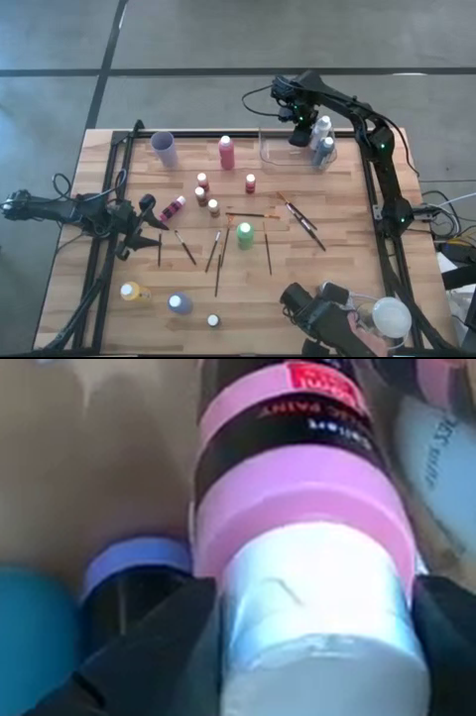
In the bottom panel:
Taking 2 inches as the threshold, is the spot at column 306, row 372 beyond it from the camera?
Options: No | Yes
Yes
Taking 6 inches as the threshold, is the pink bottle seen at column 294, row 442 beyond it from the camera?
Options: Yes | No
No
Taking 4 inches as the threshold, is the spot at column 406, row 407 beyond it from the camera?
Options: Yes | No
Yes
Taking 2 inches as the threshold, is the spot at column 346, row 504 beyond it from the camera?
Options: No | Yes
Yes
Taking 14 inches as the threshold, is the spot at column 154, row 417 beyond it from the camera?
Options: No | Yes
No
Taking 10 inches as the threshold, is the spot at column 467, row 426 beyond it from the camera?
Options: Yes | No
No
